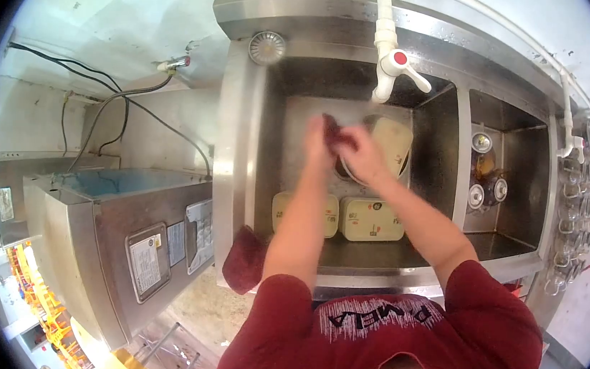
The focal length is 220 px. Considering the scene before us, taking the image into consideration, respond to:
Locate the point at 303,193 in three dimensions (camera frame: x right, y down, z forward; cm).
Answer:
(1.5, 1.6, 39.4)

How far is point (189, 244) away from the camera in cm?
45.9

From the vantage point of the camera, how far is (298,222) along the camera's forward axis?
14.74 inches

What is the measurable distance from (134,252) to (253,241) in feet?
0.815

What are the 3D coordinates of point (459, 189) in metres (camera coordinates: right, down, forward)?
(0.374, 0.012, 0.398)

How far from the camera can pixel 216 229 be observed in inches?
17.55

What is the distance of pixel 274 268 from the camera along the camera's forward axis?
0.345m

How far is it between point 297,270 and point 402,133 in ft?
1.608

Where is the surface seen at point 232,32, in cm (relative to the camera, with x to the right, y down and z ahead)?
(-14.0, -32.7, 37.9)

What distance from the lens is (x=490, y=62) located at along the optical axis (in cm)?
28.0

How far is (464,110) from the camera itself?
0.384m

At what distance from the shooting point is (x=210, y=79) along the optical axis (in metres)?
0.717

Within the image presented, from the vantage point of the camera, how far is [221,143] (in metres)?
0.429

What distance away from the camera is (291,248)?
0.351m

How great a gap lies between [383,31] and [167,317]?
6.647ft
